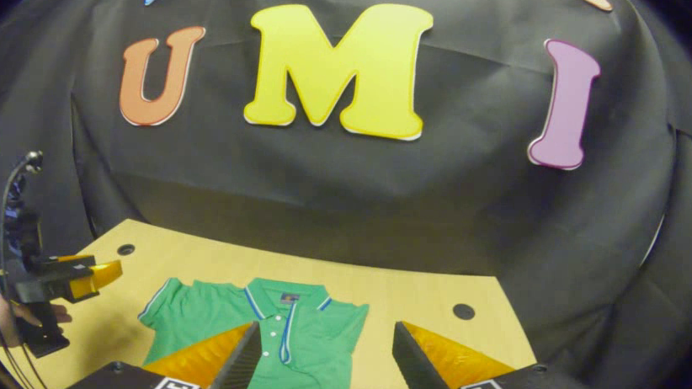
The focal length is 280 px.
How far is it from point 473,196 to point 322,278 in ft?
1.275

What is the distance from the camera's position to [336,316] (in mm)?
472

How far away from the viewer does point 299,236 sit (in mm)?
611

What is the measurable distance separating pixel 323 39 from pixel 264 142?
0.265 m

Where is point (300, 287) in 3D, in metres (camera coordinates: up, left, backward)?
(-0.225, 0.095, -0.537)

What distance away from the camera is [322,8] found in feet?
1.340

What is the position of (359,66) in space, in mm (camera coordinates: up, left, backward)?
(267, -28, -441)

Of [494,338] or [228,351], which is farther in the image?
[494,338]

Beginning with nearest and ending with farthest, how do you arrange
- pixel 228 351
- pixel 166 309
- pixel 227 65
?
1. pixel 228 351
2. pixel 166 309
3. pixel 227 65

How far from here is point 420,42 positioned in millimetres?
406

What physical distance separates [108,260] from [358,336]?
0.650 meters

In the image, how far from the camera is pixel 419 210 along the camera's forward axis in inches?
20.96

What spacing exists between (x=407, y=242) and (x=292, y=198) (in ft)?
0.907

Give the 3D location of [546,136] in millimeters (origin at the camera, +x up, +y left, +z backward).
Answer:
(135, -399, -410)

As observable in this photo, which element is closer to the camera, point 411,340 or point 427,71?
point 411,340

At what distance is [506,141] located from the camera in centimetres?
43.8

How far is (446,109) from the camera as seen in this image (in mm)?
444

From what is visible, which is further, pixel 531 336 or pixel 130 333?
pixel 531 336

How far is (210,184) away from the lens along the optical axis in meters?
0.562

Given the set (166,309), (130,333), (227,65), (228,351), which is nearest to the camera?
(228,351)

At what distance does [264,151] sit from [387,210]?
28.5cm

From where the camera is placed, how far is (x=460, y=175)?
0.484m

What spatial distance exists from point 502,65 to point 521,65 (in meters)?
0.046
